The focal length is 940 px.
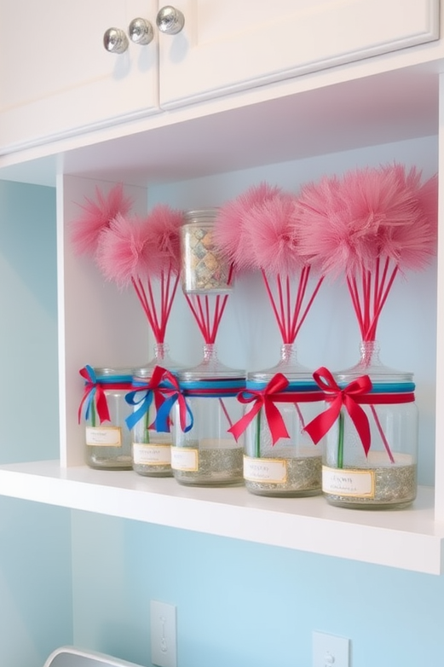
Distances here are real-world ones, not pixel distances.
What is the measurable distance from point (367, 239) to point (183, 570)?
32.2 inches

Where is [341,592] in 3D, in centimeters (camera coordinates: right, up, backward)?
(19, -41, -145)

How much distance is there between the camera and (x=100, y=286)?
165cm

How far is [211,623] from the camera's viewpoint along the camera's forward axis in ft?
5.43

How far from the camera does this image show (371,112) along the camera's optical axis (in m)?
1.19

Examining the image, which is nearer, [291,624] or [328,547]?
[328,547]

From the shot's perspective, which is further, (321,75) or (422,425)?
(422,425)

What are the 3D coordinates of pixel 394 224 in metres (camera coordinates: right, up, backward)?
(0.21, 0.13, -1.15)

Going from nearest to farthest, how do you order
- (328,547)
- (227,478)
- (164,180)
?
(328,547), (227,478), (164,180)

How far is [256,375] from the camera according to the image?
4.17 ft

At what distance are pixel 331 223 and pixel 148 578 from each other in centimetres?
91

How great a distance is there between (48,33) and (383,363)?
691mm

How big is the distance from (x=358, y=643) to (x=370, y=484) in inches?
17.6

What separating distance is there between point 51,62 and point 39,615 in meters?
1.07

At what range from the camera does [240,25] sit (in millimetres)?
1155

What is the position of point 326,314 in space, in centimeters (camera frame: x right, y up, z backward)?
(16, 3, -147)

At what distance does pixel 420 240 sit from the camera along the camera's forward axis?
1.16m

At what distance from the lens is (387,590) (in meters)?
1.38

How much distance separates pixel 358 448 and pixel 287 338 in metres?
0.28

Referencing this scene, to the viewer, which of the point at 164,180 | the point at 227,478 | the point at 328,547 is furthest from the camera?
the point at 164,180

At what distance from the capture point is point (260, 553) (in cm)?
157

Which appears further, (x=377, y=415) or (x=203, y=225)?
(x=203, y=225)

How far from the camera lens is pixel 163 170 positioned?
1.59 metres
